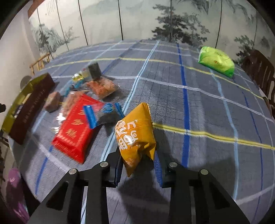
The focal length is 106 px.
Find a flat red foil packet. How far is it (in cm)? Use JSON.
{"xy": [76, 131], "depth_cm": 13.7}
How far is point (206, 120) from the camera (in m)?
0.15
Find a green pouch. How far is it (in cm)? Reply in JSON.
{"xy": [216, 60], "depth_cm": 23.8}
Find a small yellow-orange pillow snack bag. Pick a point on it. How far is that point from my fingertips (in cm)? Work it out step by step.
Where the fingertips would meet: at (139, 145), depth ≈ 12.9 cm
Small yellow-orange pillow snack bag: at (135, 134), depth ≈ 9.6 cm
Ahead = object depth − fingertip depth = 9.6 − 12.9 = -3.3 cm
Right of the fingertips ≈ -0.3 cm
Down from the fingertips ≈ -2.0 cm
Distance = √(ahead² + right² + down²) = √((-3.3)² + (-0.3)² + (-2.0)²) = 3.9 cm
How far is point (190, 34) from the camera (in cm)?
67.9
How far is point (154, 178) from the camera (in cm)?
11.2
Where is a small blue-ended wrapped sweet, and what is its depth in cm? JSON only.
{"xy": [103, 115], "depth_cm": 14.0}
